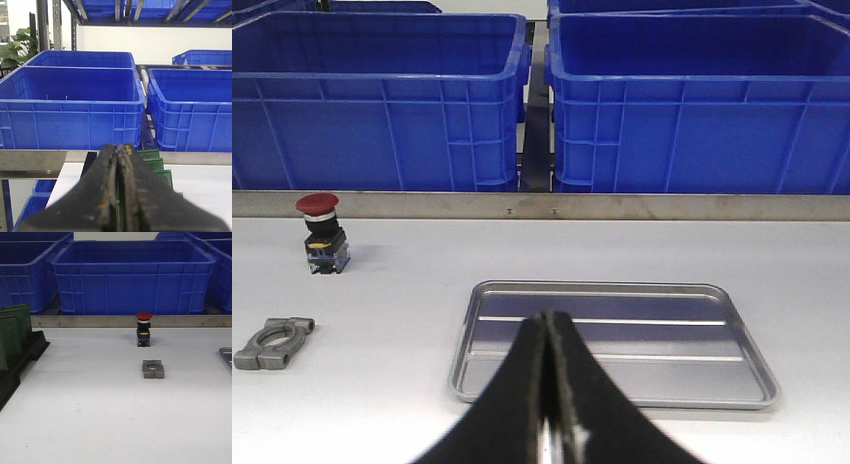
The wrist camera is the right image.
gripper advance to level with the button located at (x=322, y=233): 0.34 m
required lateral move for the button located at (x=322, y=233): left
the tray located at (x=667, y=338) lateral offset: 0.10 m to the right
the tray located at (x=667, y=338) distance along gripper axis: 0.24 m
